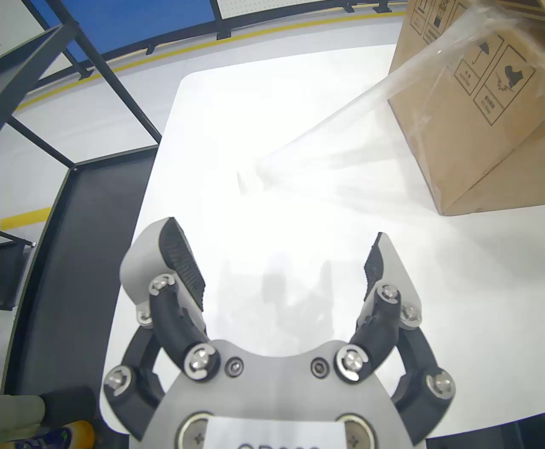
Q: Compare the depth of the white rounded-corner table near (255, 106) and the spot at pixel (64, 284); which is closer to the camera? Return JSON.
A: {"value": "white rounded-corner table near (255, 106)"}
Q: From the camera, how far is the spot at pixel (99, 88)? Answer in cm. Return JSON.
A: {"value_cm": 156.3}
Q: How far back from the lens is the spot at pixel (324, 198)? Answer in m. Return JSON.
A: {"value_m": 0.258}
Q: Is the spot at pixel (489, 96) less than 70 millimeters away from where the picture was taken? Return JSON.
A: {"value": false}
